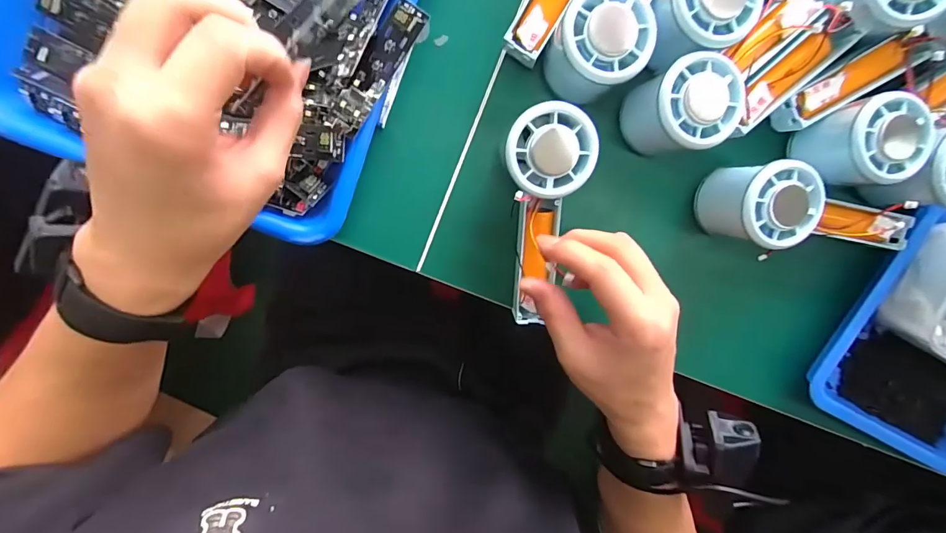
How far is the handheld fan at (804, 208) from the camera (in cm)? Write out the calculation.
Edge pixels: (696, 220), (913, 218)
True size ≈ 16.0 cm
Apparent size = √((913 − 696)² + (220 − 218)²) = 217 px
Focal length ≈ 430 px
Depth = focal length × true size ÷ apparent size = 430 × 16.0 ÷ 217 = 31.7 cm
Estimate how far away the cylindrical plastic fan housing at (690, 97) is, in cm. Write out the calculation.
Edge pixels: (622, 103), (745, 103)
True size ≈ 8.4 cm
Apparent size = 745 − 622 = 123 px
Depth = focal length × true size ÷ apparent size = 430 × 8.4 ÷ 123 = 29.4 cm
